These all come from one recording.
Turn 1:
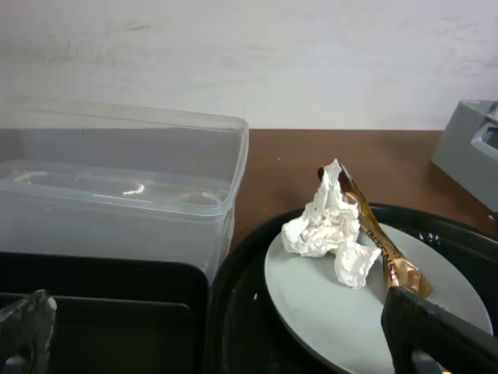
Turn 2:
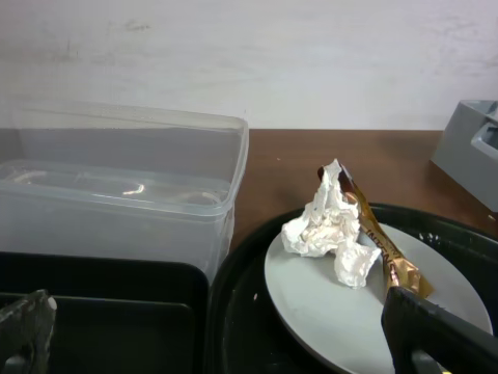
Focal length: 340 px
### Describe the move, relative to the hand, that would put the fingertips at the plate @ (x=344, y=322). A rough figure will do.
11 cm right, 16 cm down and 14 cm forward

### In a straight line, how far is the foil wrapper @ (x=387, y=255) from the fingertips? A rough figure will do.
Approximately 26 cm

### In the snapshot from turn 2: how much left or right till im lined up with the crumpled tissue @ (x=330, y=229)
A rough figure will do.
10 cm right

